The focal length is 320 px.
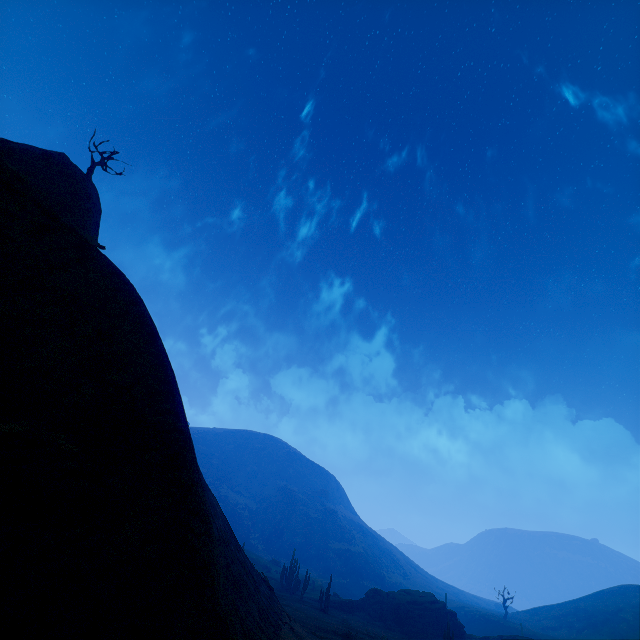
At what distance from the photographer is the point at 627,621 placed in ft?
211

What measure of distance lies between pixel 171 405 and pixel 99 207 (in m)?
19.1

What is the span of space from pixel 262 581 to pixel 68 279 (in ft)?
94.7

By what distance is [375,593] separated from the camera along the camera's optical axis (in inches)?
2037

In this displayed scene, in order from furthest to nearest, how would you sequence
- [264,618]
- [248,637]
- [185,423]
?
[264,618], [248,637], [185,423]

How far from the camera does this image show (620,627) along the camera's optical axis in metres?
63.5

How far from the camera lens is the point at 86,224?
741 inches

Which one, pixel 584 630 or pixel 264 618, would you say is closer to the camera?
pixel 264 618

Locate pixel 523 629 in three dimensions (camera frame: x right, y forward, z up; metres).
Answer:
(41.69, 65.56, -63.41)

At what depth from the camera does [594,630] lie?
65000 mm

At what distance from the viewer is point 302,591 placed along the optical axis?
1779 inches

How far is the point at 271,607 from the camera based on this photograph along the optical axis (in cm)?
2195

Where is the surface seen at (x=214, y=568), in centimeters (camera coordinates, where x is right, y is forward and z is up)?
(-294, 893, -693)

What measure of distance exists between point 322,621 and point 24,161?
1817 inches

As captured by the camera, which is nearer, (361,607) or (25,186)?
(25,186)

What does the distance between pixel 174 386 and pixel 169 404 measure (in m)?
0.96

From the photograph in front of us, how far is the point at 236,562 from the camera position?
1925cm

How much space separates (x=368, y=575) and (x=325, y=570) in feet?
36.6

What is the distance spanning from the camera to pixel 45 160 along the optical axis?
58.4 feet

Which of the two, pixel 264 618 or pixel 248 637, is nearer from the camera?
pixel 248 637

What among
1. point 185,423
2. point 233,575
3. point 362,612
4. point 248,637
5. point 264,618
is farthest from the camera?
point 362,612

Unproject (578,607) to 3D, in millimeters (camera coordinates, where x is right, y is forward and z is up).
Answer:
(60384, 74750, -67158)

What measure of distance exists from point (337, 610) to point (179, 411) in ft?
173
